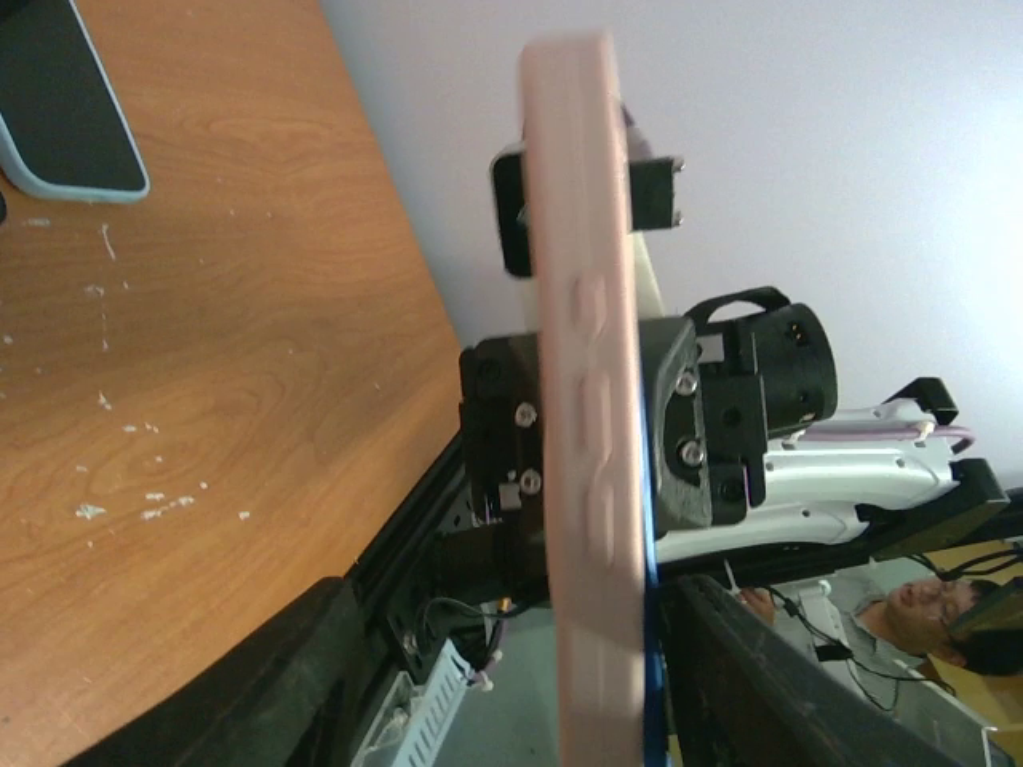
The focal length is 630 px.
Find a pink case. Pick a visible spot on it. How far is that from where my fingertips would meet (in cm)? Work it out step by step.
Where the fingertips would meet: pixel (515, 614), depth ≈ 9.5 cm
Pink case: pixel (577, 163), depth ≈ 7.3 cm
Forward = object depth - fingertip depth = 7.3 - 9.5 = -2.2 cm
Right of the fingertips ≈ 0.7 cm
Down from the fingertips ≈ -6.1 cm
Distance = √(forward² + right² + down²) = √((-2.2)² + 0.7² + (-6.1)²) = 6.5 cm
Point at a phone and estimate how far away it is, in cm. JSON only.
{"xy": [69, 147], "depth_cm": 30.7}
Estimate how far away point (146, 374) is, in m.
0.326
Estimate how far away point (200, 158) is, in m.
0.416
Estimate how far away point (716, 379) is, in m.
0.212
